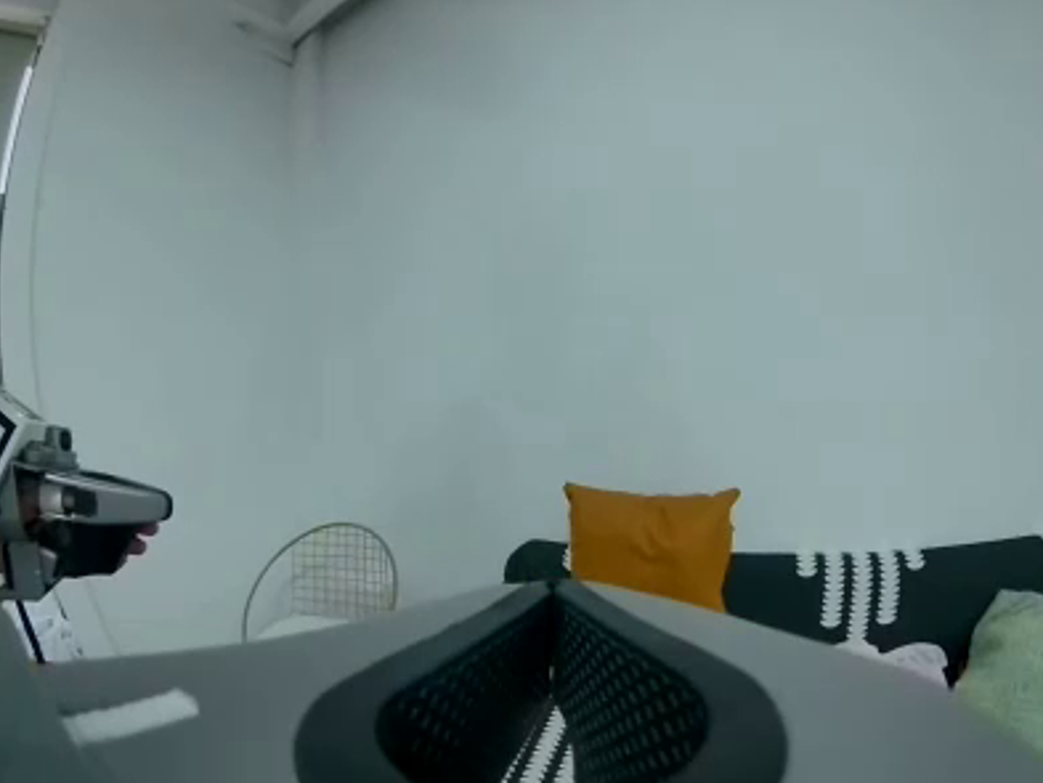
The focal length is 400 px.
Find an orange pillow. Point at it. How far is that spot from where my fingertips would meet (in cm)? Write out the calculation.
Where the fingertips would meet: pixel (535, 578), depth ≈ 10.7 cm
Orange pillow: pixel (648, 537), depth ≈ 96.4 cm
Ahead = object depth - fingertip depth = 96.4 - 10.7 = 85.7 cm
Right of the fingertips ≈ 23.1 cm
Down from the fingertips ≈ 31.9 cm
Straight-line distance = √(ahead² + right² + down²) = √(85.7² + 23.1² + 31.9²) = 94.3 cm
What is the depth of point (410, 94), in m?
1.28
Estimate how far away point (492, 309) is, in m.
1.28
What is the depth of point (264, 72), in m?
1.27
